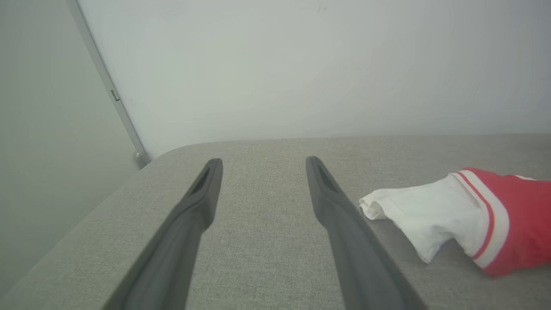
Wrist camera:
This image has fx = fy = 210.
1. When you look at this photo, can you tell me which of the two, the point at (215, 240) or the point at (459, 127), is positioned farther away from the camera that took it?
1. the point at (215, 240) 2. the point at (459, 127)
2
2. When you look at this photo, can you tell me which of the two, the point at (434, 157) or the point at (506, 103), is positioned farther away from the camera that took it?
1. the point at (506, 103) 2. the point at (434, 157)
1
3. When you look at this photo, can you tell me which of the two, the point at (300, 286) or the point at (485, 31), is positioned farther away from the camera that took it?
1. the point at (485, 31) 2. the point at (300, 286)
1
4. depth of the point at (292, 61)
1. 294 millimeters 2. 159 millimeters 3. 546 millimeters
3
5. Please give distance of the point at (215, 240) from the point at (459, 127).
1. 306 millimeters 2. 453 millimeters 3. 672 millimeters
3
